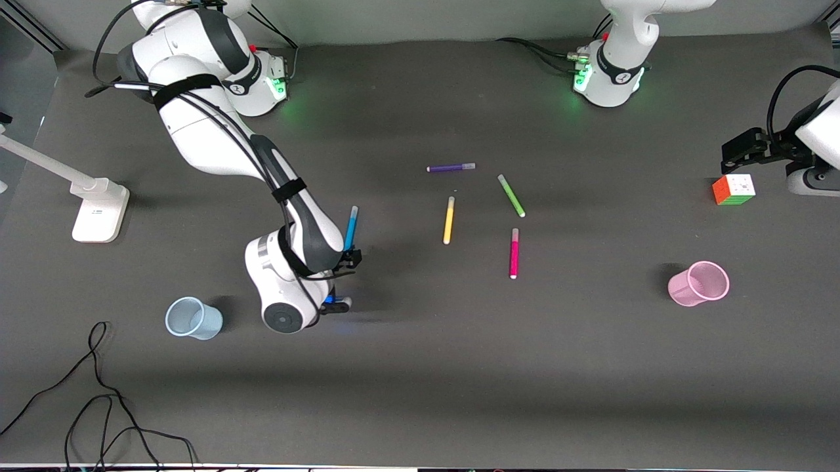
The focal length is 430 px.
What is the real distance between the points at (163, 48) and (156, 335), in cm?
69.2
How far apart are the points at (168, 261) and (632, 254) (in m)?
1.192
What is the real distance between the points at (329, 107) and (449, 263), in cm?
59.6
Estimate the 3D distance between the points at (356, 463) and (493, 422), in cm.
31.5
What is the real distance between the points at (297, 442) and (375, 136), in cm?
80.4
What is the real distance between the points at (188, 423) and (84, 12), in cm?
119.9
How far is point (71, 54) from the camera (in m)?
1.356
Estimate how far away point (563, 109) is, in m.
1.229
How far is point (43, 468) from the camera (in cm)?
96.9
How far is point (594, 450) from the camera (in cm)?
92.6
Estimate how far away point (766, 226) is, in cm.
108.0
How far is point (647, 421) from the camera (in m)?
0.937
